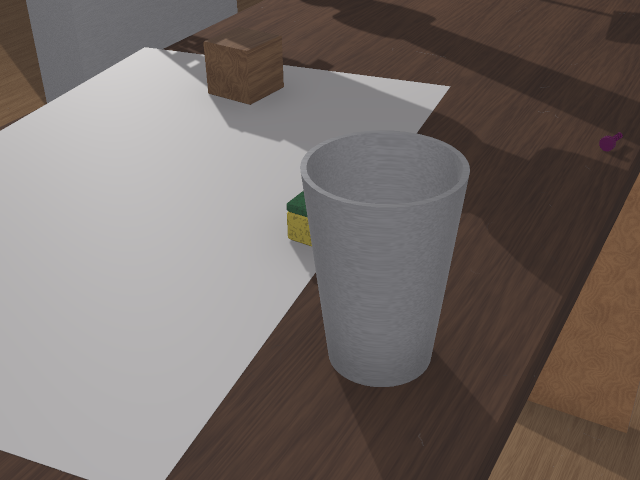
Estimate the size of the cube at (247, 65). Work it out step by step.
Actual span ≈ 7.0 cm
Edge pixels: (206, 68), (282, 63)
Apparent span = √((282 − 206)² + (68 − 63)²) = 76 px
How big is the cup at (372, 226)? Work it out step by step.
Actual span ≈ 13.0 cm
Edge pixels: (342, 375), (392, 131)
Apparent span = √((392 − 342)² + (375 − 131)²) = 249 px
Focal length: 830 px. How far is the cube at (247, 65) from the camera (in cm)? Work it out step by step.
Depth = focal length × actual span / apparent span = 830 × 7.0 / 76 = 76.4 cm
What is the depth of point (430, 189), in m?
0.43
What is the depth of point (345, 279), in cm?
39.4
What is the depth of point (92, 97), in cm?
77.6
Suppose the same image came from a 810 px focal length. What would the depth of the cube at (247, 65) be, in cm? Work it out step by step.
Depth = focal length × actual span / apparent span = 810 × 7.0 / 76 = 74.6 cm
